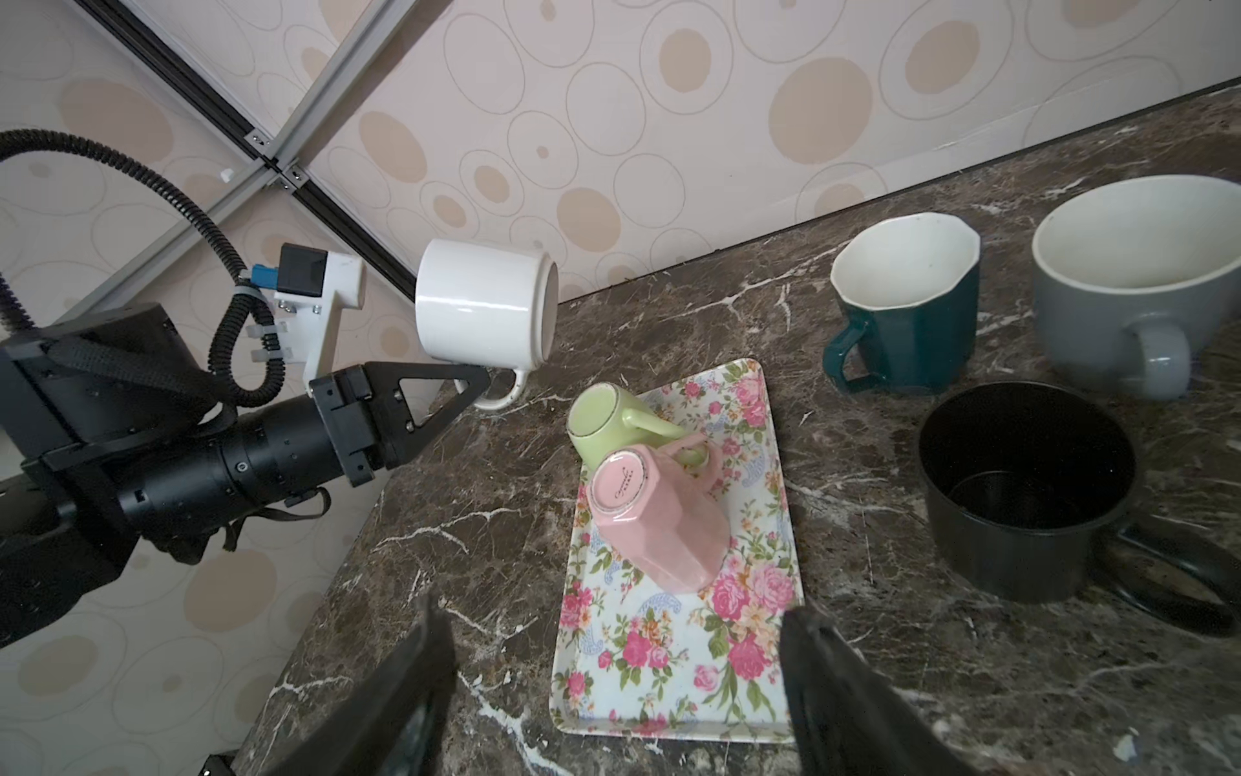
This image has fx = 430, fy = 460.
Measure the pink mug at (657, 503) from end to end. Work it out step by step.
True size ≈ 11.4 cm
Edge pixels: (651, 447), (667, 591)
Apparent size = sqrt((667 - 651)^2 + (591 - 447)^2) = 145 px
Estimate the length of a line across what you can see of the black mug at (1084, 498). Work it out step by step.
True size ≈ 10.0 cm
Edge pixels: (1067, 598), (1101, 408)
Apparent size = sqrt((1101 - 1067)^2 + (598 - 408)^2) = 193 px
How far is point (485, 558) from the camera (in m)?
0.515
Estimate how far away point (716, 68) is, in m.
0.478
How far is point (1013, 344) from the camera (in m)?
0.326
